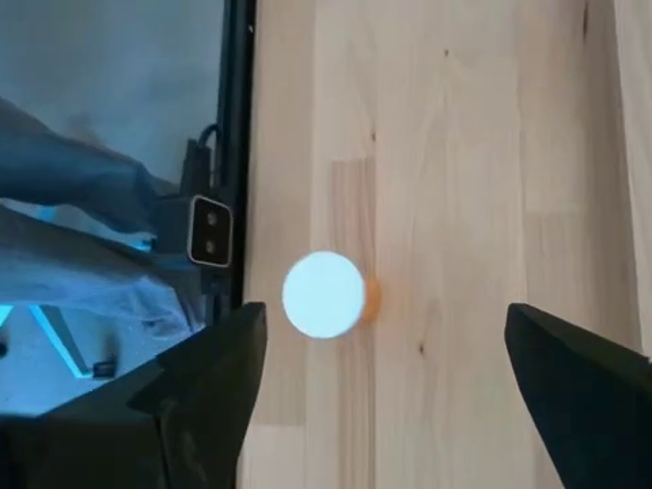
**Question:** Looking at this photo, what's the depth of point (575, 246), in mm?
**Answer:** 259 mm

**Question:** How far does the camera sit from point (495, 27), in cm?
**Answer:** 29.1 cm

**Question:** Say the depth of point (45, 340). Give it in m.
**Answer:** 1.375 m

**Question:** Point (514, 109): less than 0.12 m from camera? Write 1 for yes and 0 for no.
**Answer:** 0

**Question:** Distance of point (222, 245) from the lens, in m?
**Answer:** 0.308 m

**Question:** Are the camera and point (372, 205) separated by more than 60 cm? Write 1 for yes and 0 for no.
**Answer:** 0

